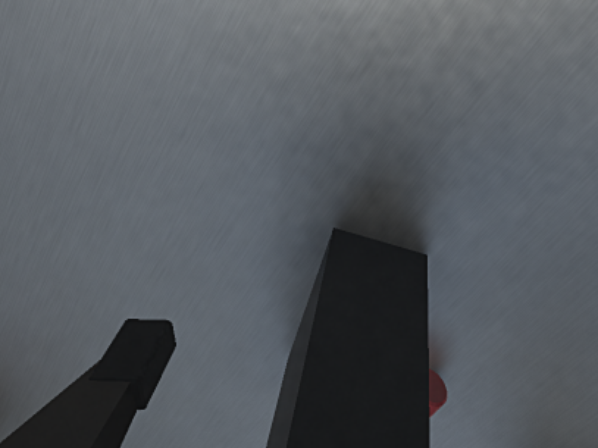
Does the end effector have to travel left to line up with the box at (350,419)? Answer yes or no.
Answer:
yes
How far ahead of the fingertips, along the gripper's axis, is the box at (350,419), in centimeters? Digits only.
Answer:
1.0
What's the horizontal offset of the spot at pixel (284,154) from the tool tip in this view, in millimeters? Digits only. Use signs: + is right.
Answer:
-37
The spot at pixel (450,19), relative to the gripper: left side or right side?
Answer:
right
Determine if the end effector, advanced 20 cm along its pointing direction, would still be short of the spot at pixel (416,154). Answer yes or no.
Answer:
no
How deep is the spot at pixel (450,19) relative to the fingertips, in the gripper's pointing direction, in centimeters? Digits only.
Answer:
7.6
